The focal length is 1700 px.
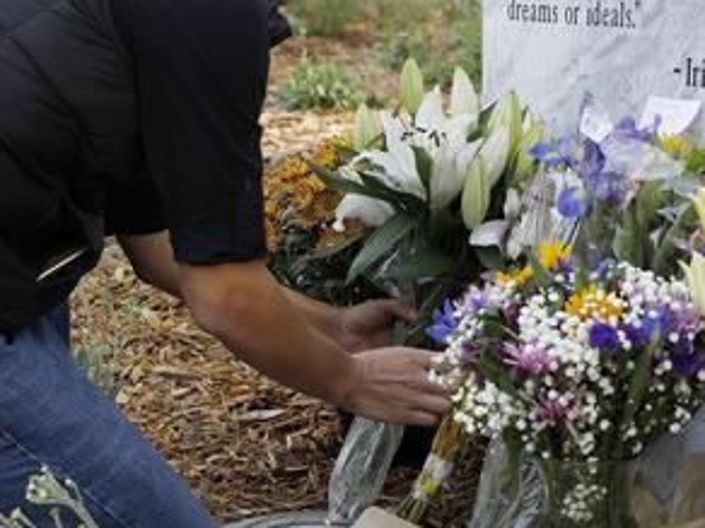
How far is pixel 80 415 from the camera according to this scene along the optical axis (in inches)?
118

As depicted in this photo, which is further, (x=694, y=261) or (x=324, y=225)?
(x=324, y=225)

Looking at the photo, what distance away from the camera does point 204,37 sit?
2750 millimetres

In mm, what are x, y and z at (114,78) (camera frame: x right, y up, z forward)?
(-398, 311, 2833)

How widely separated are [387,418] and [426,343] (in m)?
0.48

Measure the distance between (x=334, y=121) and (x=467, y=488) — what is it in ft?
10.7

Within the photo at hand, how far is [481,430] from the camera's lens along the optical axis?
2.71 metres

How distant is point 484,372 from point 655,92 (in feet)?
3.23

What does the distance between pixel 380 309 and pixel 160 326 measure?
4.82ft

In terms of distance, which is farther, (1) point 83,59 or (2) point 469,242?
(2) point 469,242

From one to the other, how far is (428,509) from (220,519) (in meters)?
0.49

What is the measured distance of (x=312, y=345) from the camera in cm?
295

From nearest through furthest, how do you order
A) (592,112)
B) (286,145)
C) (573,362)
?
1. (573,362)
2. (592,112)
3. (286,145)

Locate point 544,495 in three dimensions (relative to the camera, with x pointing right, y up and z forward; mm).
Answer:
(334, -403, 2969)

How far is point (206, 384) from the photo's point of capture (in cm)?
446

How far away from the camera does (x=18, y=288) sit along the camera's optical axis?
9.78 feet

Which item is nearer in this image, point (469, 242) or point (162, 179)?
point (162, 179)

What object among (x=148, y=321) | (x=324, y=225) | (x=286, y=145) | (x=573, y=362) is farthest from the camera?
(x=286, y=145)

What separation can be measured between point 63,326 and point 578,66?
4.08 feet

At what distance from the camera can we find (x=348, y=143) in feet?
13.0

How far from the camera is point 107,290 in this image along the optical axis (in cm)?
523

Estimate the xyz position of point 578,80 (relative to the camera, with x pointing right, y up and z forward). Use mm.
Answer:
(496, 403, 3718)

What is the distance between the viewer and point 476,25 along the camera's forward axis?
8.84 m
